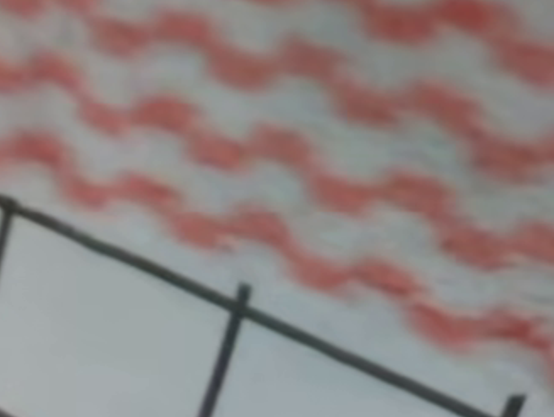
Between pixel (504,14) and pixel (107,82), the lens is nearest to pixel (504,14).
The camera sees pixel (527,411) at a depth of 15.5 cm.
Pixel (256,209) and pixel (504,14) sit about 4.9 cm from each other.
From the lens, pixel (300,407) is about 17.1 cm away.
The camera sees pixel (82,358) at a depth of 18.8 cm.
